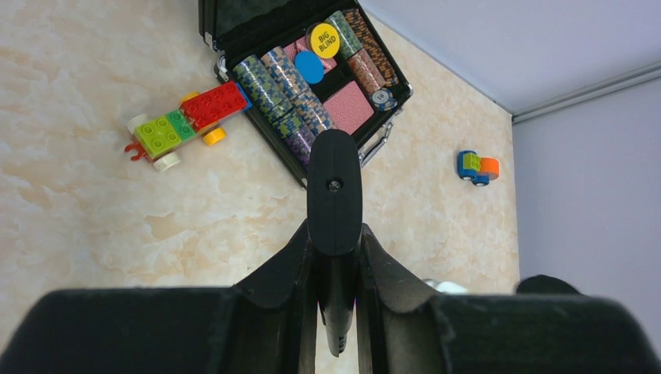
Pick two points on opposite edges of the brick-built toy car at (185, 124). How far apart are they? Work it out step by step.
Physical size ≈ 13.0 cm
Edge pixels: (135, 151), (244, 93)
Size in the image = sqrt((244 - 135)^2 + (151 - 93)^2) = 123 px
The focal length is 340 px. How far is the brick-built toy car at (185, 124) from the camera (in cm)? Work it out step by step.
Depth = focal length * physical size / size in the image = 340 * 13.0 / 123 = 35.9 cm
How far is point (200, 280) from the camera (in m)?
0.38
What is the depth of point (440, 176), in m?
0.68
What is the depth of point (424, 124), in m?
0.68
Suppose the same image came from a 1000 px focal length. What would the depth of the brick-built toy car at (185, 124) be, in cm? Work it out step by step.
Depth = focal length * physical size / size in the image = 1000 * 13.0 / 123 = 105.7 cm
